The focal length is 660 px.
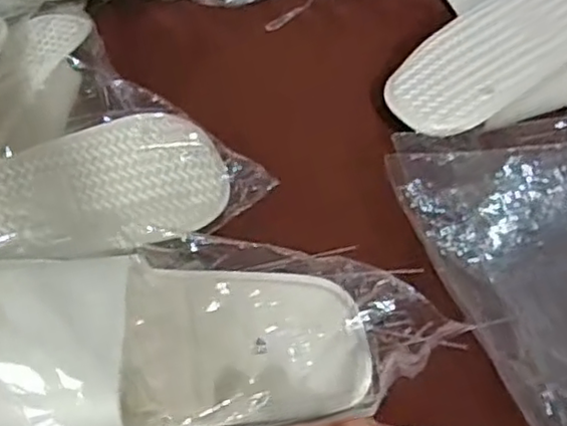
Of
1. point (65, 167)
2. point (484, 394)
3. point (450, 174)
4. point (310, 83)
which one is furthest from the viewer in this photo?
point (310, 83)

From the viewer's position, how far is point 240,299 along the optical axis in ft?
1.26

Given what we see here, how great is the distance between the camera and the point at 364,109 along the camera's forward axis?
0.57 meters

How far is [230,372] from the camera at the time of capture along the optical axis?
360 mm

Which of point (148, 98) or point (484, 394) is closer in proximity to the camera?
point (484, 394)

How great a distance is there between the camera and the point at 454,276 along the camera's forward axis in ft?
1.42

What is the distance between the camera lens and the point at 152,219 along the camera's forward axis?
0.43 m

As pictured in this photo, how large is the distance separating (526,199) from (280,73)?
0.23 metres

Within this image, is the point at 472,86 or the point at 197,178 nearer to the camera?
the point at 197,178

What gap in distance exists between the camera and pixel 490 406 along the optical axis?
0.38 metres

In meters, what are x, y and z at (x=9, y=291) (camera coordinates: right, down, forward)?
(-0.141, 0.040, 0.318)

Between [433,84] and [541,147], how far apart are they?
92 mm

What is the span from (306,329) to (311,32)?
349mm

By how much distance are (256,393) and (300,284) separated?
0.07 m

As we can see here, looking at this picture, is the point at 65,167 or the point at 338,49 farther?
the point at 338,49

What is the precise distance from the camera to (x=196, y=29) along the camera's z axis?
0.64 meters

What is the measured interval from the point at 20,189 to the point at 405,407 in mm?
277

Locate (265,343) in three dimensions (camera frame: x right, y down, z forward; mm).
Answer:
(-11, 74, 374)

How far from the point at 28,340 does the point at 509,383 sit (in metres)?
0.26

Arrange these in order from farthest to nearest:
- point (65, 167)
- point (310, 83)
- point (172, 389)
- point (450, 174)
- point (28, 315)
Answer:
point (310, 83) > point (450, 174) > point (65, 167) > point (172, 389) > point (28, 315)

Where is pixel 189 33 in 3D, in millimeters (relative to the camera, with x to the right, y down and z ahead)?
(-92, -170, 634)

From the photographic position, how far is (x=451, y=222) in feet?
1.52

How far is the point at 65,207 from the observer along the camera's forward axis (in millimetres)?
414
